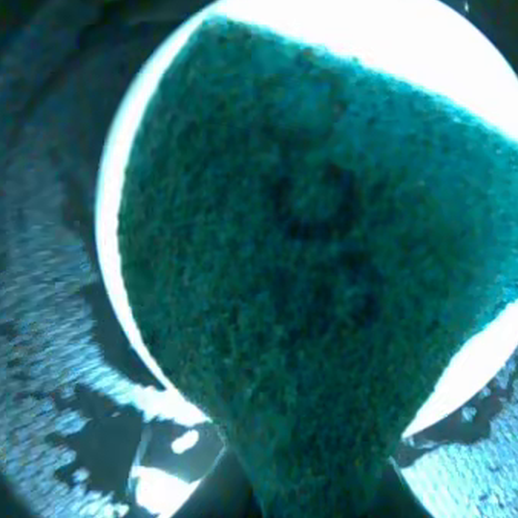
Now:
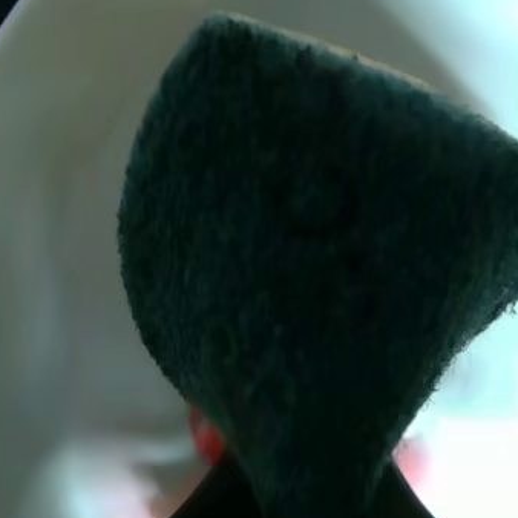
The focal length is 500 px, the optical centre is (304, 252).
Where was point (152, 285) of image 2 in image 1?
on the gripper
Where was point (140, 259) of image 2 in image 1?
on the gripper
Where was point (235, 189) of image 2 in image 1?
moved
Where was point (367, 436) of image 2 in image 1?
on the gripper
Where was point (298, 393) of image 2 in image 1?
moved
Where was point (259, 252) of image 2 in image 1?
moved
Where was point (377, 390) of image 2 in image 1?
moved
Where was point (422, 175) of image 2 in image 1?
moved
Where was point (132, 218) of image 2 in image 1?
on the gripper
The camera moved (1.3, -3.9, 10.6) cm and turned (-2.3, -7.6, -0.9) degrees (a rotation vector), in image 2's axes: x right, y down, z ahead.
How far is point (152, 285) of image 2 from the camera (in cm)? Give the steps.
In image 1: it moves with the camera, so can't triangulate
Estimated depth ≈ 7.1 cm
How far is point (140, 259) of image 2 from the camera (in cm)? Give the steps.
In image 1: it moves with the camera, so can't triangulate
Estimated depth ≈ 7.2 cm
